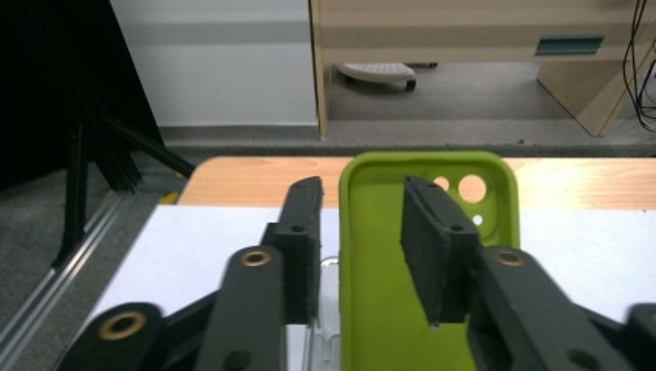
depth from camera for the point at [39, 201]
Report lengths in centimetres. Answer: Approximately 125 centimetres
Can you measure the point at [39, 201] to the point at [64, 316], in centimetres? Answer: Approximately 56 centimetres
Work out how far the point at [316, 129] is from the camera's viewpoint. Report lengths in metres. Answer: Approximately 1.45 metres
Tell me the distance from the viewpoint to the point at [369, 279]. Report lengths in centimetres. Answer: Approximately 15 centimetres
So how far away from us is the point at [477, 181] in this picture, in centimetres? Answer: Approximately 15 centimetres
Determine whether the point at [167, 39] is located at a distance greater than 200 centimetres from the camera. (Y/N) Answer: N
